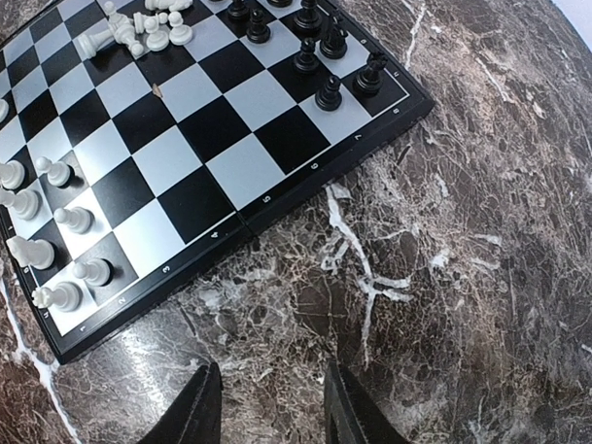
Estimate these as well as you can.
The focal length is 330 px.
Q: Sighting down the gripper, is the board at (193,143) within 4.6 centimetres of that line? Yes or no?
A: No.
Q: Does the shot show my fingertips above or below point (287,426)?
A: Above.
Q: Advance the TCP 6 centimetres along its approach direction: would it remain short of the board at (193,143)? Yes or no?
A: Yes.
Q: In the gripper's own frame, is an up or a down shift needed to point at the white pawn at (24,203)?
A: Up.
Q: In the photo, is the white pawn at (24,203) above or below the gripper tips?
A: Above.
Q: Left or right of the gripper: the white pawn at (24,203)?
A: Left.
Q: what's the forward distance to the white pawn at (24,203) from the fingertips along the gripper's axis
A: ~8.9 centimetres.
